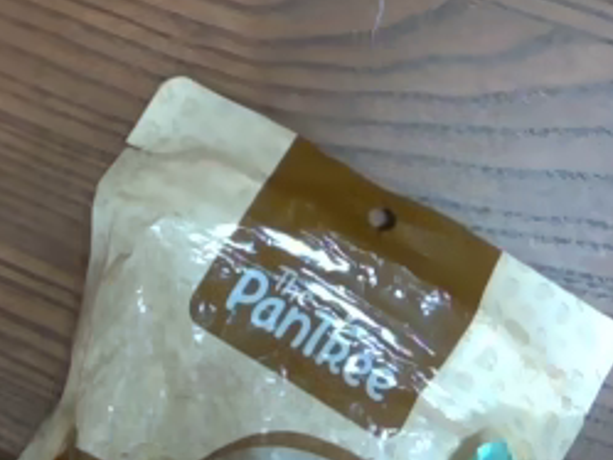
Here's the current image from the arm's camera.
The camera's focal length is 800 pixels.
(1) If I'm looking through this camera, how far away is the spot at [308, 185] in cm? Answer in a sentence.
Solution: In camera coordinates, the spot at [308, 185] has a depth of 23.4 cm.
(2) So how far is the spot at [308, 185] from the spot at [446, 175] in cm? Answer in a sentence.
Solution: As the crow flies, the spot at [308, 185] to the spot at [446, 175] is 4.3 cm.
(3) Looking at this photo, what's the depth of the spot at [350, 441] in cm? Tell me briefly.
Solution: The depth at the spot at [350, 441] is 22.7 cm.
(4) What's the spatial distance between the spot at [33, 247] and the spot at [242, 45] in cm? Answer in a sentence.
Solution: The 3D distance between the spot at [33, 247] and the spot at [242, 45] comes to 9.2 cm.
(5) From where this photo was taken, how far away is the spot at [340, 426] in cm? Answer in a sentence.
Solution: In camera coordinates, the spot at [340, 426] has a depth of 22.7 cm.
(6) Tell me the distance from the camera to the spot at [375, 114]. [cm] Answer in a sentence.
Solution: Seen from the camera, the spot at [375, 114] lies at a depth of 24.8 cm.
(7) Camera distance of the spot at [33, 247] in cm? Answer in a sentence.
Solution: From where the picture was taken, the spot at [33, 247] is about 24.8 cm away.
